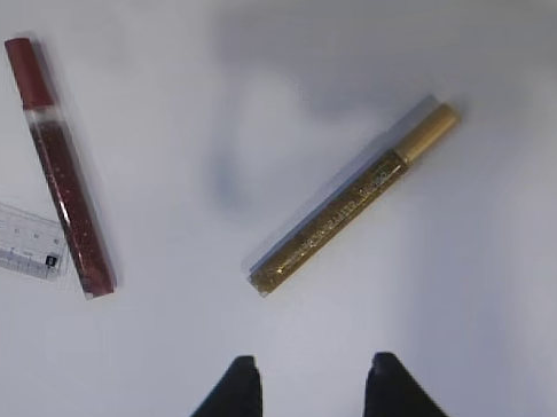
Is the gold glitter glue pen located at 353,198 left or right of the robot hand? right
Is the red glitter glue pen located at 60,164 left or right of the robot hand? left
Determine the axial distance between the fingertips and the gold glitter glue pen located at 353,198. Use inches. 6.4 inches
